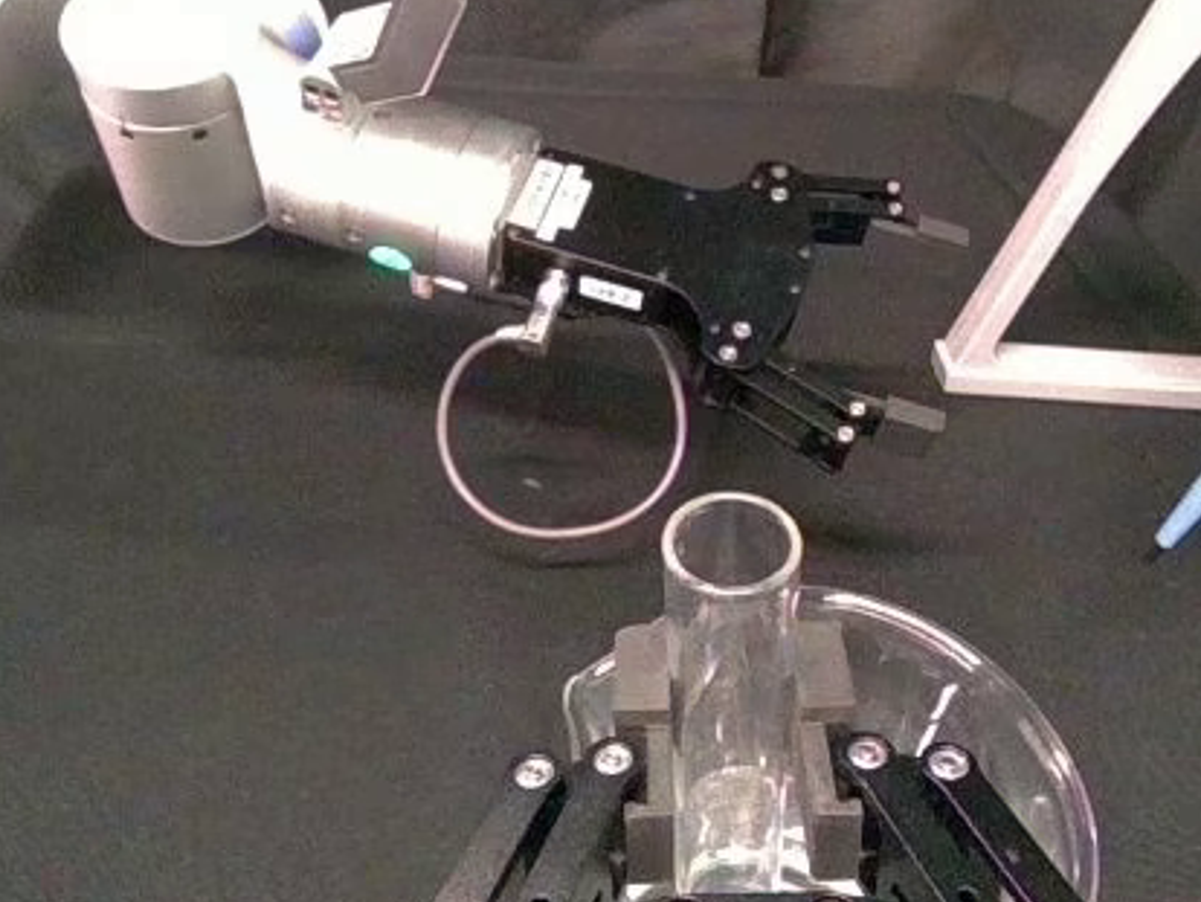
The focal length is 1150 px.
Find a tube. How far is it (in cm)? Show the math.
Position in the image: (732, 546)
Edges: (671, 693), (796, 693)
Size in pixels = 796 - 671 = 125 px
Physical size ~ 1.6 cm
Distance from the camera = focal length * physical size / size in pixels = 1150 * 1.6 / 125 = 14.7 cm
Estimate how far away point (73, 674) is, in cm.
34.6
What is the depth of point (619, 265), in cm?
36.2
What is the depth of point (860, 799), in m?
0.135
